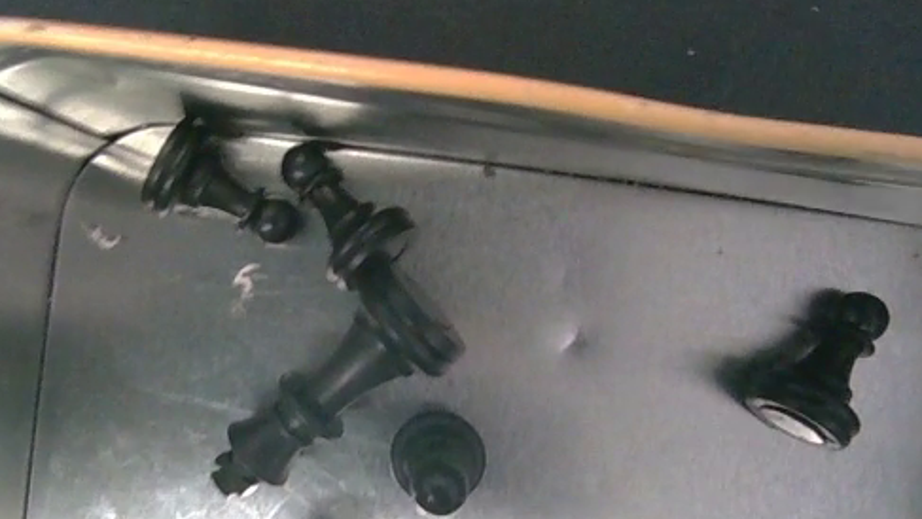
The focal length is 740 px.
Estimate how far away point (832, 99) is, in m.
0.12
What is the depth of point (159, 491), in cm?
13.1
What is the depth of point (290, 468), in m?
0.12
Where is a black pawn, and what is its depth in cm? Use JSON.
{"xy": [801, 398], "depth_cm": 10.9}
